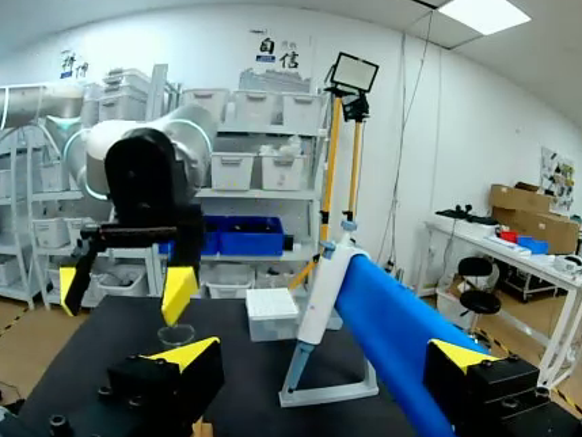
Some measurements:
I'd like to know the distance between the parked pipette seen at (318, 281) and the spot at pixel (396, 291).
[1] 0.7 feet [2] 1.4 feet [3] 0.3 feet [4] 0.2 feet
[3]

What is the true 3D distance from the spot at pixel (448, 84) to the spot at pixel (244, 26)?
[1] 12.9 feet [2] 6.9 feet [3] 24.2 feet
[2]

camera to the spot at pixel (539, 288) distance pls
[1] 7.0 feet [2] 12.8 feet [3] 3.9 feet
[1]

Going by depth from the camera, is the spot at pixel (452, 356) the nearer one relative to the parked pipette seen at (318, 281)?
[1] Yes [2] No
[1]

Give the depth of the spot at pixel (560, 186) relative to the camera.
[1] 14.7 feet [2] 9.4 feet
[2]

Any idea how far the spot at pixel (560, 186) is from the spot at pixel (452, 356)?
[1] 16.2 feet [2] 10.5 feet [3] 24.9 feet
[1]

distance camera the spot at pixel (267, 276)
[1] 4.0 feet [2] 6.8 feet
[2]

